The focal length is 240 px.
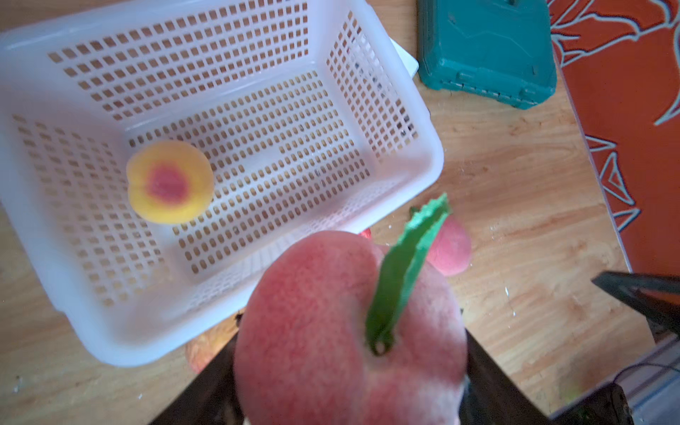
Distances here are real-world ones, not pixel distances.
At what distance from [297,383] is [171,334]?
176 millimetres

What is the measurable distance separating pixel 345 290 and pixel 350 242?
1.7 cm

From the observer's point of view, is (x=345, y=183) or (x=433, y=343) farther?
(x=345, y=183)

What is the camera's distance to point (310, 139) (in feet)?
1.10

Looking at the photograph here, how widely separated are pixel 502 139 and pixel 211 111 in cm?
47.5

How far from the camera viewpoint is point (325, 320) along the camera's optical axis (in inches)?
2.63

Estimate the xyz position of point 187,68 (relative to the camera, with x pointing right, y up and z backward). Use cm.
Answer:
(-17.4, 14.4, -26.6)

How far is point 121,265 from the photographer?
20.0 centimetres

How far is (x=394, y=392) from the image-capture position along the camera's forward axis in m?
0.07

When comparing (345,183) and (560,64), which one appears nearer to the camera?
(345,183)

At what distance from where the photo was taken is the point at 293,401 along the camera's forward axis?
60 mm

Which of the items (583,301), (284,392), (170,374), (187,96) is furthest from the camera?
(583,301)

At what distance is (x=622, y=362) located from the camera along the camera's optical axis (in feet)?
1.36

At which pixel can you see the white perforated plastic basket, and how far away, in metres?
[428,162], 0.277 metres

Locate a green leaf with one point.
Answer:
[397, 278]

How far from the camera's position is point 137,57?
0.23 metres

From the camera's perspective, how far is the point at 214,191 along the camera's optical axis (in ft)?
0.96

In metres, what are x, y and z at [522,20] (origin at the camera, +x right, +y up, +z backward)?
(0.311, 0.301, -0.412)

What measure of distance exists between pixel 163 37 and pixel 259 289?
28.2cm
